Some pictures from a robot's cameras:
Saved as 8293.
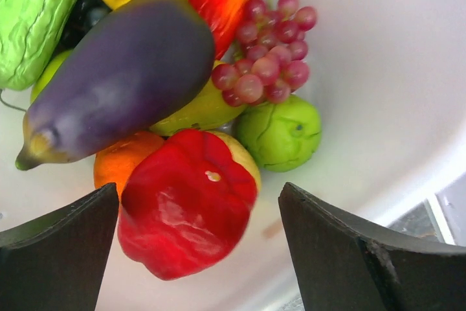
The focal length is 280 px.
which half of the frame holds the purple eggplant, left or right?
left
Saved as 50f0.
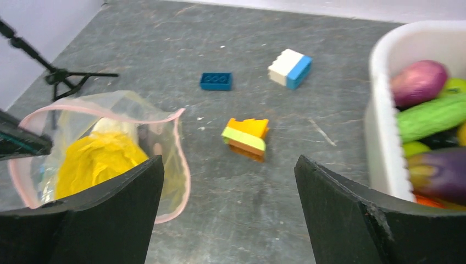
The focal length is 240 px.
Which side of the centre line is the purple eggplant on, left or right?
right
